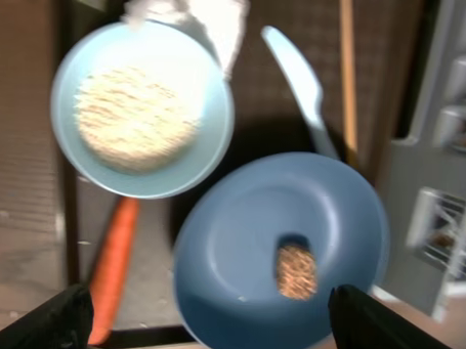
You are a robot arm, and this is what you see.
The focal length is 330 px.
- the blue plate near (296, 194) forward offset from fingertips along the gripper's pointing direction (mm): 208
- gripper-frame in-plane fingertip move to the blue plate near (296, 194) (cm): right by 8 / down by 8
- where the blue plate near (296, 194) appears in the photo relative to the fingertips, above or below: above
